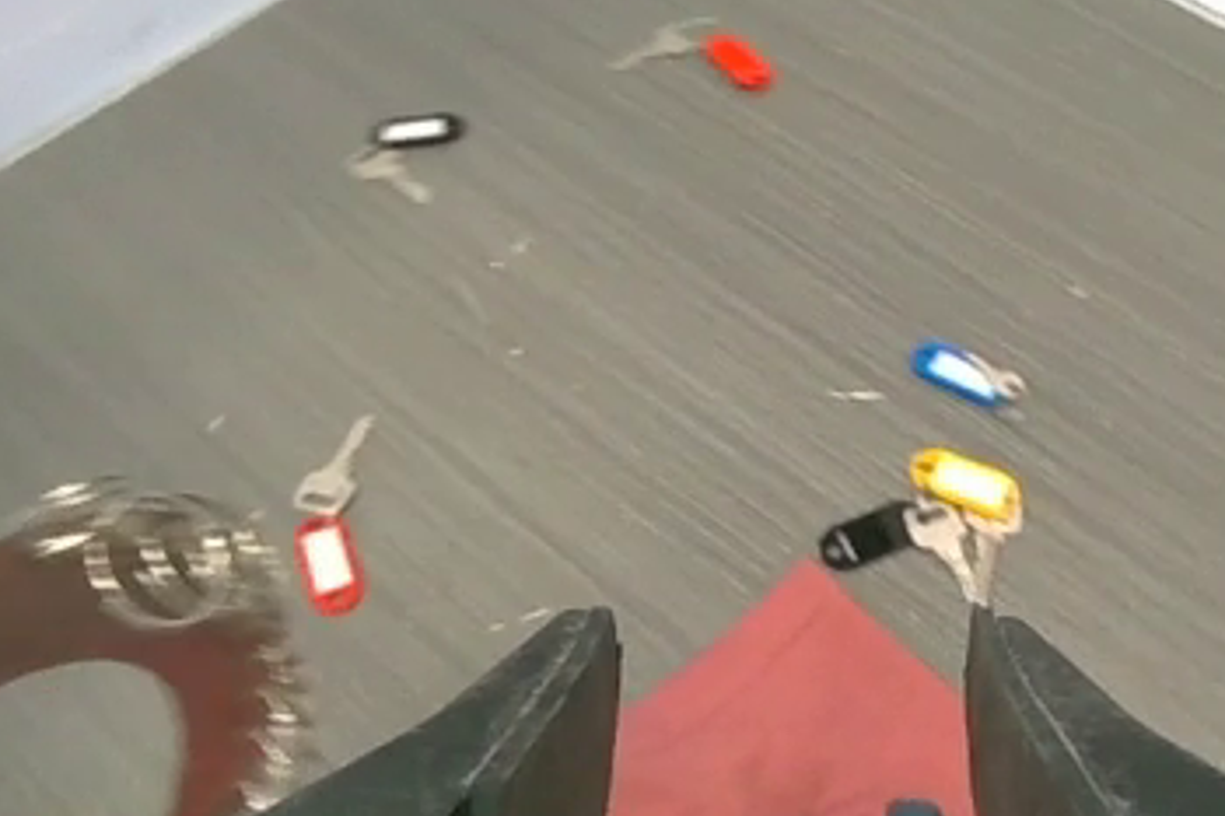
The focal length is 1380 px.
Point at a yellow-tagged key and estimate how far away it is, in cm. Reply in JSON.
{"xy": [946, 478], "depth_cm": 59.5}
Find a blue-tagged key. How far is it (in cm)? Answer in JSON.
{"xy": [946, 365], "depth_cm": 63.1}
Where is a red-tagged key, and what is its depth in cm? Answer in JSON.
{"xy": [330, 576], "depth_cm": 57.5}
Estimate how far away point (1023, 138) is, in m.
0.717
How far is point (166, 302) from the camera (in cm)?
65.8
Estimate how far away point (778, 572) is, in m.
0.578
